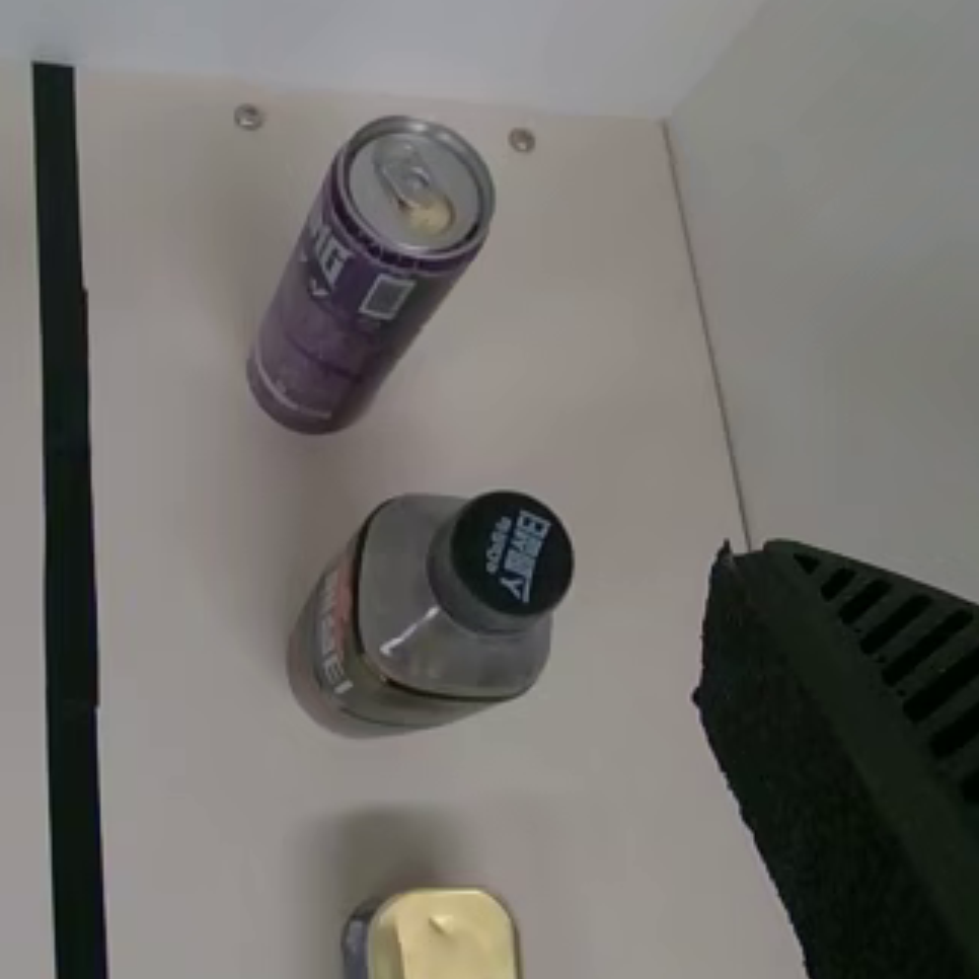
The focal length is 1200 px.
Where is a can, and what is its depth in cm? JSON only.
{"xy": [402, 208], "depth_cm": 39.0}
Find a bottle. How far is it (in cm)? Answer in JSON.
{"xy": [424, 624], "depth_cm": 36.0}
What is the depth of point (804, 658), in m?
0.094
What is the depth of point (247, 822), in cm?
45.9
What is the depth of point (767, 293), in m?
0.559
